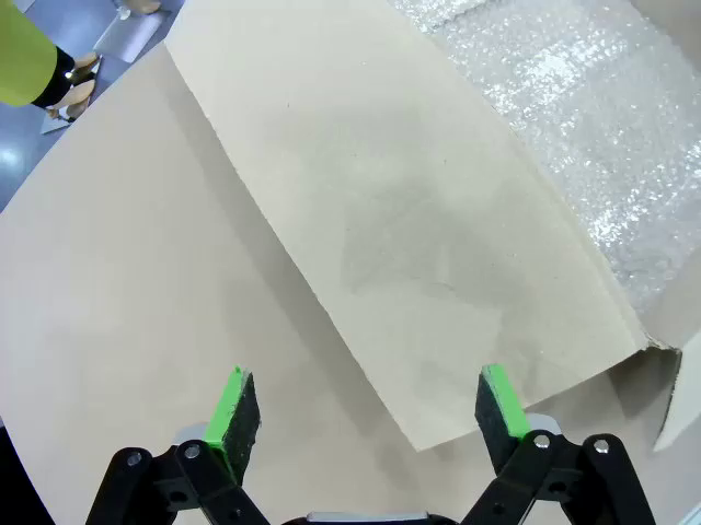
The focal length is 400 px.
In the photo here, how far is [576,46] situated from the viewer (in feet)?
0.747

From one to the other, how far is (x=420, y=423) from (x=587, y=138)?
0.676 ft

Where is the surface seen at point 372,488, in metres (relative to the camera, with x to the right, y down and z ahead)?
(0.015, 0.143, 0.232)

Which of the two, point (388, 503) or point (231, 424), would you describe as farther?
point (388, 503)

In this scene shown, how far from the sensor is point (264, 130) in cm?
20.4

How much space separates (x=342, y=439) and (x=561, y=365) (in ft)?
0.487

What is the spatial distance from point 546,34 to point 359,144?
19.0cm

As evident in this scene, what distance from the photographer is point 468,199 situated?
0.501ft

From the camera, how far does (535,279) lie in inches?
5.66

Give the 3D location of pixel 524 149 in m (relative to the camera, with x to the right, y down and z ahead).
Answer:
(0.067, -0.046, 0.138)

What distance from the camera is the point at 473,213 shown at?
6.02 inches

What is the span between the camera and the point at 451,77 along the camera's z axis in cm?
14.5

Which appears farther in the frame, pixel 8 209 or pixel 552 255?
pixel 8 209

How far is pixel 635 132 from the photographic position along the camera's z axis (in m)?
0.214

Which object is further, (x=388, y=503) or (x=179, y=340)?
(x=179, y=340)

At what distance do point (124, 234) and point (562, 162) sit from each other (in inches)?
12.48

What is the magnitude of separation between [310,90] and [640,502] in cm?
20.6

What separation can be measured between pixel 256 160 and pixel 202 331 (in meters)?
0.124

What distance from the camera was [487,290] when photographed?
0.156m

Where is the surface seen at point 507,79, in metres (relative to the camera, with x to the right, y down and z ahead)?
(0.105, -0.127, 0.232)

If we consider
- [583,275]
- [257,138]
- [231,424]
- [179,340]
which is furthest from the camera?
[179,340]

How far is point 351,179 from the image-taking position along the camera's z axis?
0.594 ft

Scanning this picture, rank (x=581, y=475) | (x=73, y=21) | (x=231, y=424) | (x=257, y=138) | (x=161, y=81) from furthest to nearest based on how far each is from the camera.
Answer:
1. (x=73, y=21)
2. (x=161, y=81)
3. (x=257, y=138)
4. (x=231, y=424)
5. (x=581, y=475)
